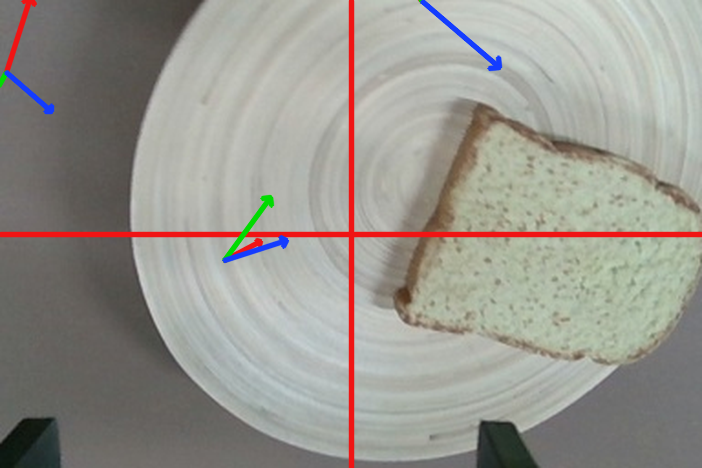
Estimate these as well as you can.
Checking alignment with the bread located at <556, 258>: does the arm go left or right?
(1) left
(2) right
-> (2) right
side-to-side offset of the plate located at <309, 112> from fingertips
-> 9 millimetres to the right.
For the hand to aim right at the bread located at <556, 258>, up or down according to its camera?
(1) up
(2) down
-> (1) up
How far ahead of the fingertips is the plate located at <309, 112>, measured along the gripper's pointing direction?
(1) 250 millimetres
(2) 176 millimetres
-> (2) 176 millimetres
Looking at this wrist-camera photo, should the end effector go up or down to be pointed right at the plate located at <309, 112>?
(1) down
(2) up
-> (2) up
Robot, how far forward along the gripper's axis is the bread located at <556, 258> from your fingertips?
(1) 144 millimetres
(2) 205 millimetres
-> (2) 205 millimetres
